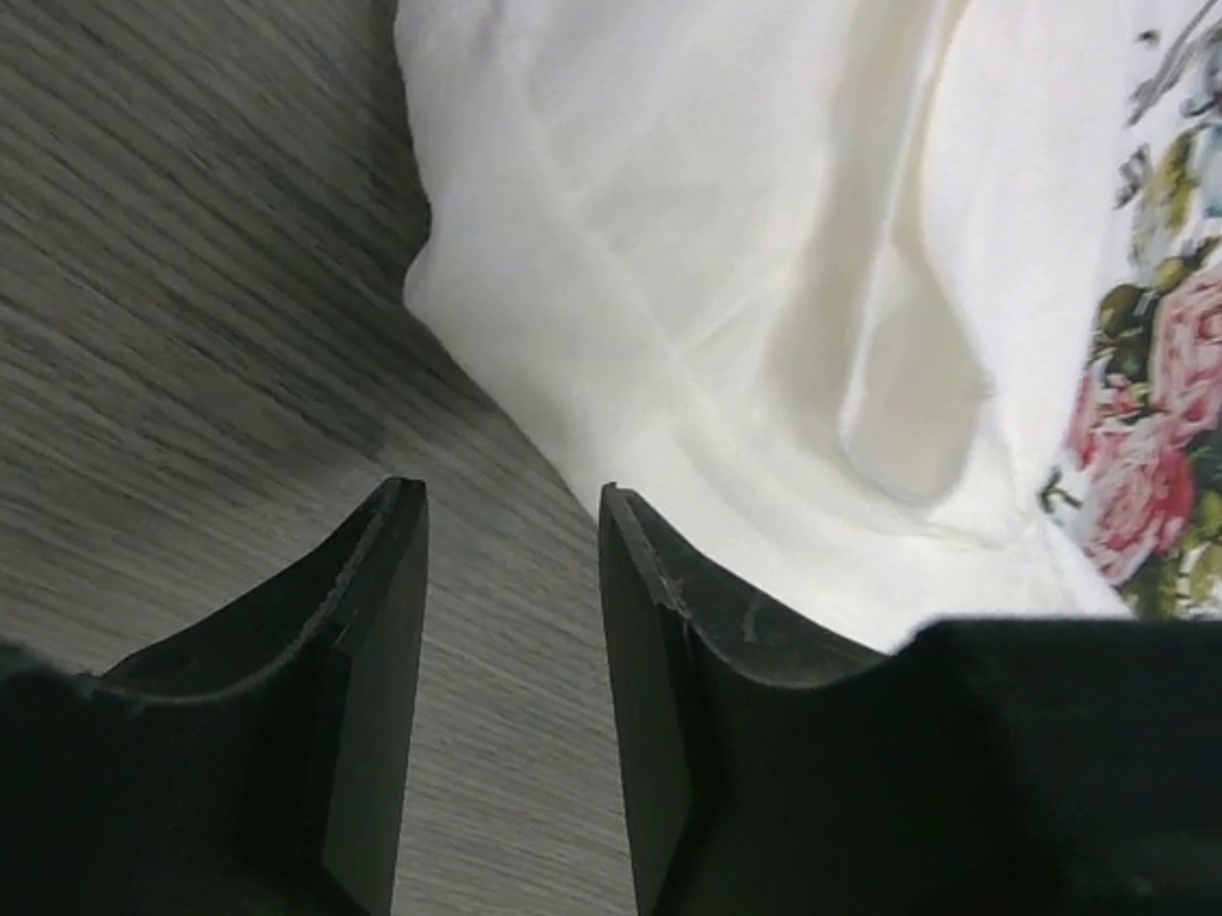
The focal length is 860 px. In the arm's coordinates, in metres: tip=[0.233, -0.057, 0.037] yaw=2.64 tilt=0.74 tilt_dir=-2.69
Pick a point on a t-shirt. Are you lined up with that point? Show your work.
T-shirt: pixel (767, 135)
Where the gripper would land if lowered vertically: (453, 458)
Error right in the picture ≈ 0.067 m
Error up in the picture ≈ 0.062 m
Picture right, in the arm's axes = (cos(yaw), sin(yaw)) = (cos(2.64), sin(2.64)) = (-0.877, 0.481)
Picture up, in the arm's axes = (-sin(yaw), cos(yaw)) = (-0.481, -0.877)
Move = error right × picture right + error up × picture up = 0.067 × (-0.877, 0.481) + 0.062 × (-0.481, -0.877) = (-0.089, -0.022) m
Goal = tip + move = (0.233, -0.057) + (-0.089, -0.022) = (0.144, -0.079) m
Distance to move = √((-0.089)² + (-0.022)²) = 0.092 m
Lined up (within 0.02 m)? 0.092 ≥ 0.02, so no
